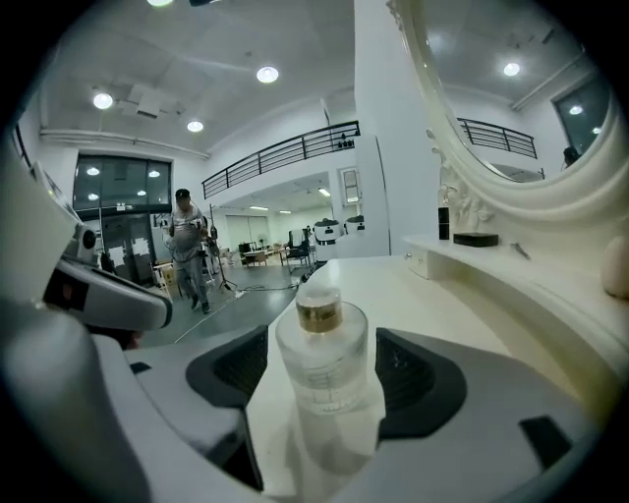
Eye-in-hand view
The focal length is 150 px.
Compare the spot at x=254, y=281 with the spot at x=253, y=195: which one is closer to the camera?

the spot at x=254, y=281

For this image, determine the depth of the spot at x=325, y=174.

3.70 metres

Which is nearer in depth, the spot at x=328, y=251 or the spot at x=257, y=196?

the spot at x=328, y=251

